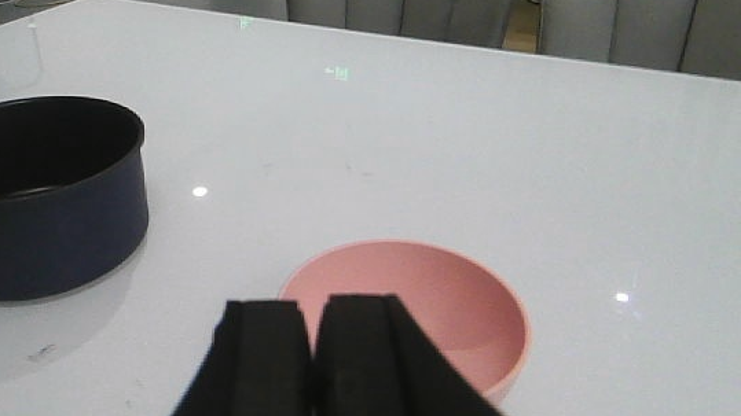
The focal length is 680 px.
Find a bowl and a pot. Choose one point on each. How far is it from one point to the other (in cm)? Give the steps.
Bowl: pixel (473, 317), depth ≈ 39.8 cm
Pot: pixel (68, 217), depth ≈ 43.9 cm
Gap across the image ≈ 25.8 cm
Depth gap = 43.9 - 39.8 = 4.1 cm
Total distance = √(gap across the image² + depth gap²) = √(25.8² + 4.1²) = 26.1 cm
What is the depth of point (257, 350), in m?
0.096
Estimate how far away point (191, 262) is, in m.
0.502
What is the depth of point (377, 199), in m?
0.582
